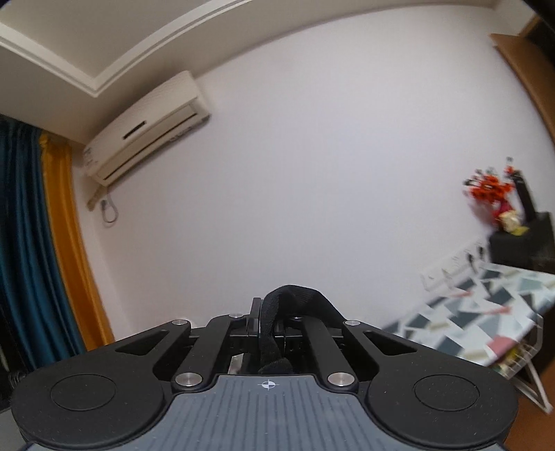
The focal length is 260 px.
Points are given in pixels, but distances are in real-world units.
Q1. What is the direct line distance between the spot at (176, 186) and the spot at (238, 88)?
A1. About 0.68 metres.

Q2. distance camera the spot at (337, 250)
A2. About 1.24 metres.

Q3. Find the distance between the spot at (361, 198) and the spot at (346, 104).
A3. About 0.53 metres.

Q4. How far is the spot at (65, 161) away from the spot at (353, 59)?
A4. About 1.99 metres.

